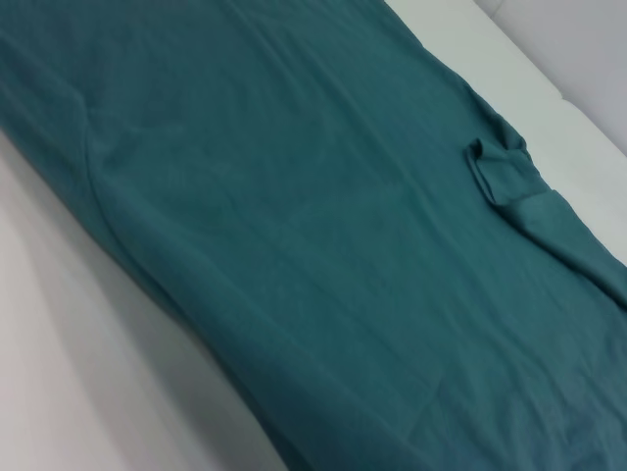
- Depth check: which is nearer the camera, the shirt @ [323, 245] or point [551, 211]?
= shirt @ [323, 245]
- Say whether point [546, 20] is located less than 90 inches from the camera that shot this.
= yes
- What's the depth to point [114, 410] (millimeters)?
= 215
